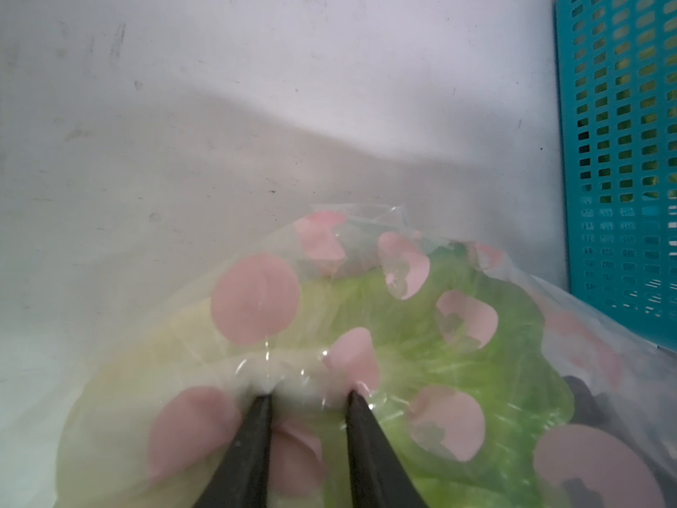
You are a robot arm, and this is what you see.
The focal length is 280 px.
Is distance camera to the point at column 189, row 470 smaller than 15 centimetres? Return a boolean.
True
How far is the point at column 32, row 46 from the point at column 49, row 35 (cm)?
~0.7 centimetres
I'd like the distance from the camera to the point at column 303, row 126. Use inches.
It's roughly 5.9 inches from the lens.
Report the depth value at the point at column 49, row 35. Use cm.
9.7 centimetres, roughly.
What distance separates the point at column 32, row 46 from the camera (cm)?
Somewhere near 9.4 centimetres.
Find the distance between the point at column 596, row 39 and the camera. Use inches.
Roughly 9.8 inches.
